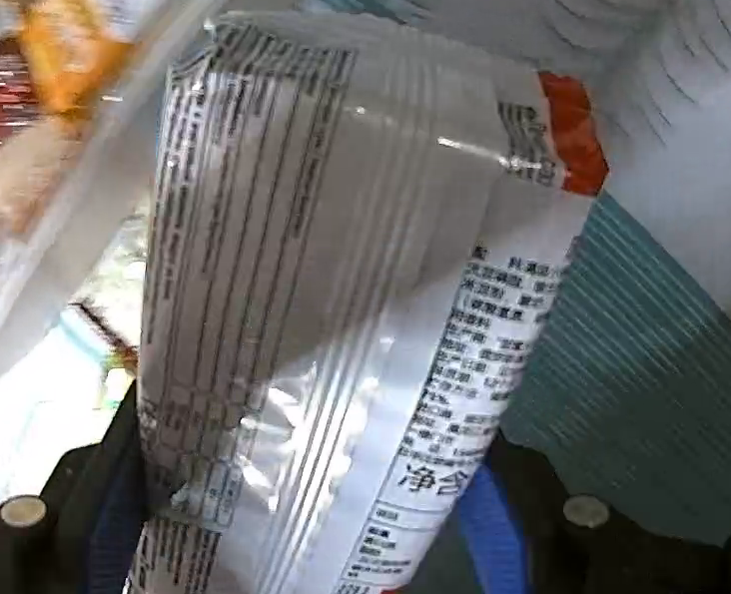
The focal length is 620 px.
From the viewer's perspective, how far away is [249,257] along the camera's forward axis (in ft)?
0.26

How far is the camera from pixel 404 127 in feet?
0.23

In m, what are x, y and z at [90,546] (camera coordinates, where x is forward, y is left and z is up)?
(0.075, 0.037, -0.036)

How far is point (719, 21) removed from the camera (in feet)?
0.59

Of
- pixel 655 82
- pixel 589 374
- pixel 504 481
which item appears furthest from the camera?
pixel 589 374

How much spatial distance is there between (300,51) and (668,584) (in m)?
0.09

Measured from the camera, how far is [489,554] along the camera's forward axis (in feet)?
0.31

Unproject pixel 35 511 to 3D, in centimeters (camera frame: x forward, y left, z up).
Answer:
(7.6, 4.7, -3.3)

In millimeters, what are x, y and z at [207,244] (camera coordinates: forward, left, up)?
(78, 21, 7)

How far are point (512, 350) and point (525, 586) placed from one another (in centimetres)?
3.4

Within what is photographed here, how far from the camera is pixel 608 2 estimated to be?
0.19 meters

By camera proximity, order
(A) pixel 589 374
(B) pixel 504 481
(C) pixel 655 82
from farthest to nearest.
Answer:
(A) pixel 589 374
(C) pixel 655 82
(B) pixel 504 481

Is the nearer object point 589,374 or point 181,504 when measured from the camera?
point 181,504

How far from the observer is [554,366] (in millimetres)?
252

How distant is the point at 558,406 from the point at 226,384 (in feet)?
0.67

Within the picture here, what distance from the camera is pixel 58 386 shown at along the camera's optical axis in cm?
34.3

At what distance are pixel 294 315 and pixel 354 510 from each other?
1.44 inches

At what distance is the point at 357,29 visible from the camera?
8.5 centimetres

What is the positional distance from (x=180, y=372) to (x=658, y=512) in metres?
0.27

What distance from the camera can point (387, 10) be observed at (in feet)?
0.69

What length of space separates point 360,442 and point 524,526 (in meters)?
0.03

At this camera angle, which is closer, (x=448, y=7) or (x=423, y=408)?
(x=423, y=408)
